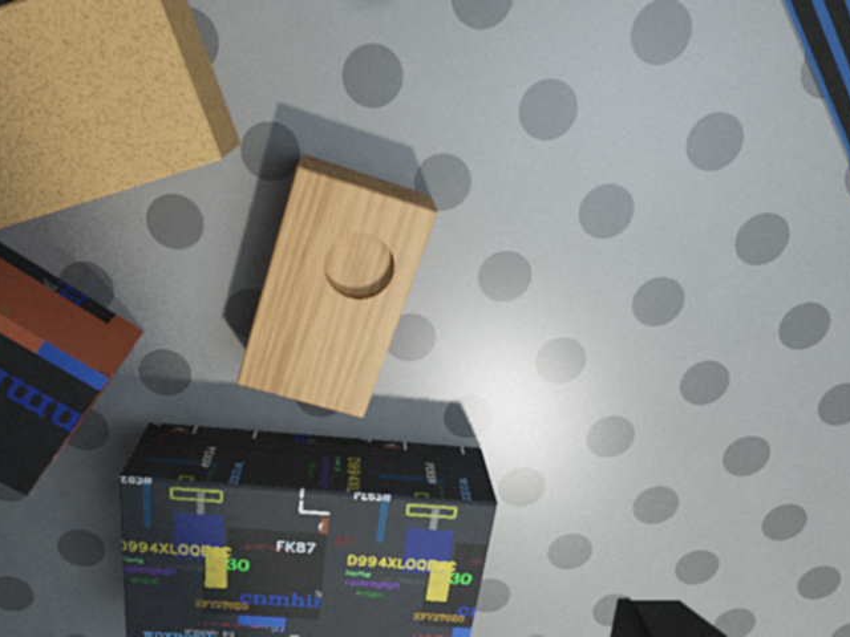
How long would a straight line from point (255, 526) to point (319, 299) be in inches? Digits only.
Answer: 3.0
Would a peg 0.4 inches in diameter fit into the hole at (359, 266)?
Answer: yep
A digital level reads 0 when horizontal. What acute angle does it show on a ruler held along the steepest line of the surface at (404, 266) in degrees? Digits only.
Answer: 0
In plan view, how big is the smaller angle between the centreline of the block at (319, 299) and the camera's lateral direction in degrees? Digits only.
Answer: 70
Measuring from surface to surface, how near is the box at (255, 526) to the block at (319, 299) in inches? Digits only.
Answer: 0.8
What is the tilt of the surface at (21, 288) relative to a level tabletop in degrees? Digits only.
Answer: 90
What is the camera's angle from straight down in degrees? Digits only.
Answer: 23
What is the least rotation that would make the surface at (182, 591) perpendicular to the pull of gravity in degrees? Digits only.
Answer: 0
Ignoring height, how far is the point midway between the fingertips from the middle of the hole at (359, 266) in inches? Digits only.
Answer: 0.8
